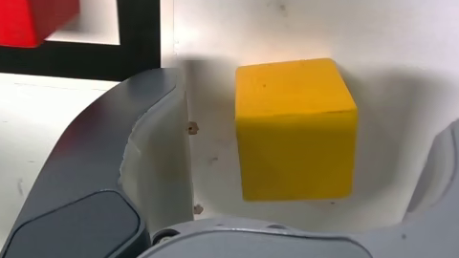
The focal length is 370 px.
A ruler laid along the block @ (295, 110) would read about 5 cm.
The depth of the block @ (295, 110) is 12 cm.
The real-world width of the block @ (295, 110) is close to 4 cm.
